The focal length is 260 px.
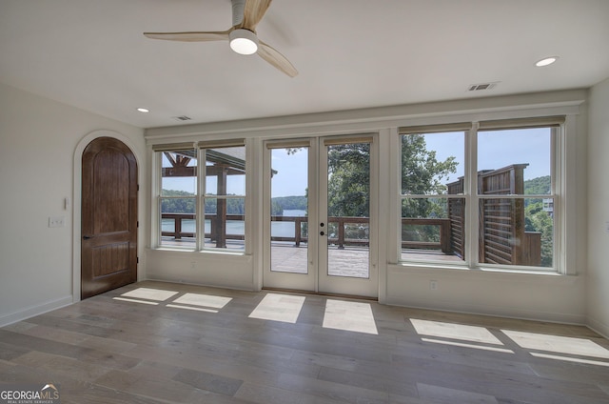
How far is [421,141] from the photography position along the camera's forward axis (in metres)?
3.46

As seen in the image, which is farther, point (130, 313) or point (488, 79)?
point (130, 313)

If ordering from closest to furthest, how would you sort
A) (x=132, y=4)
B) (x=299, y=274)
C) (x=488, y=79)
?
(x=132, y=4) → (x=488, y=79) → (x=299, y=274)

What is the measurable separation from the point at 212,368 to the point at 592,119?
15.0 ft

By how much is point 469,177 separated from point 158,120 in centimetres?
454

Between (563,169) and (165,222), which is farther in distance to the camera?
(165,222)

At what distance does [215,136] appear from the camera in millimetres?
4184

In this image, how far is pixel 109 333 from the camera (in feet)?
8.64

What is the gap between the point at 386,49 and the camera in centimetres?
211

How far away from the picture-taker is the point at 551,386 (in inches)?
75.8

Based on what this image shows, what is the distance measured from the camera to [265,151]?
404 cm

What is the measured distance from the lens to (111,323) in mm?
2859

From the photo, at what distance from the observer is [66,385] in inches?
75.0

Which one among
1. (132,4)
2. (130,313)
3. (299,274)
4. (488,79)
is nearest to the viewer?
(132,4)

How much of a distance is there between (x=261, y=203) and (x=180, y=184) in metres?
1.59

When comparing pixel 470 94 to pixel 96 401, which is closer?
pixel 96 401

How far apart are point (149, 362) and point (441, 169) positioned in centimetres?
381

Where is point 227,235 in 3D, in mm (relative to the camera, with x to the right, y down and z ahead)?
(-1263, 557, 4230)

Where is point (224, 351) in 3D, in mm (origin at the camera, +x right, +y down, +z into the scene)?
(-737, 1366, 2354)

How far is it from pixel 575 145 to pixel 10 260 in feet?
21.2

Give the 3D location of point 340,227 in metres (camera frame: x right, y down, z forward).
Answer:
(0.52, 0.37, 3.77)

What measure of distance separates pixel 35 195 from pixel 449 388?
15.3 ft

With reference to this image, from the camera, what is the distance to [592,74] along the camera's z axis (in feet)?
8.26
